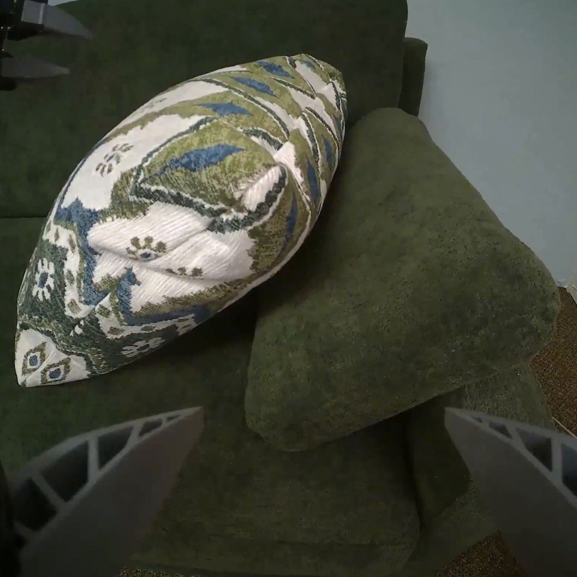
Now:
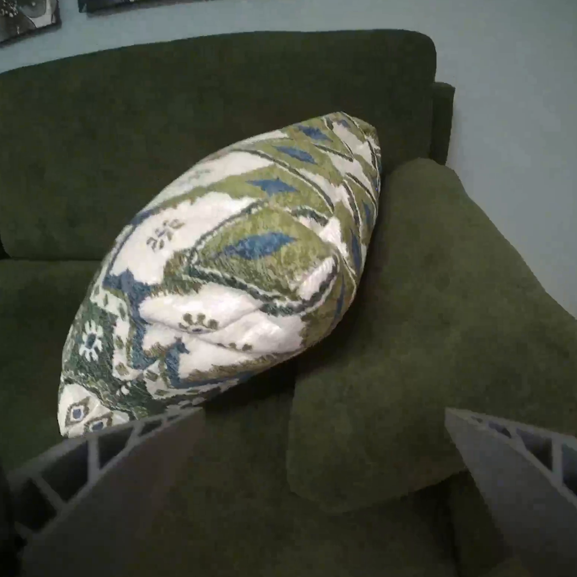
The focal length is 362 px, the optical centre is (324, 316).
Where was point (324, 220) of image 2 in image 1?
[277, 143]
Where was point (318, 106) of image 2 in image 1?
[283, 50]
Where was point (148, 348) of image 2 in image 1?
[98, 280]
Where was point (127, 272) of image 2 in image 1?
[76, 201]
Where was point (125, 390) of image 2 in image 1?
[79, 329]
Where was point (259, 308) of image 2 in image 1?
[207, 226]
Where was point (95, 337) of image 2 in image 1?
[47, 275]
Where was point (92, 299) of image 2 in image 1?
[45, 236]
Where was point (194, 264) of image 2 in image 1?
[140, 183]
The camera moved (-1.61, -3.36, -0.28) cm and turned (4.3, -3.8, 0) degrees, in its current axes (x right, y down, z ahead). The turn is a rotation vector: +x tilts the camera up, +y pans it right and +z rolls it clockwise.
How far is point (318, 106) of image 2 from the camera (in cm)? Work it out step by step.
Same point in image 1: (283, 50)
Lens distortion: too large to triangulate
Depth by eye ≈ 61.6 cm
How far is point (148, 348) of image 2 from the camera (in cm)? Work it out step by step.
Same point in image 1: (98, 280)
Lens distortion: too large to triangulate
Depth by eye ≈ 30.2 cm
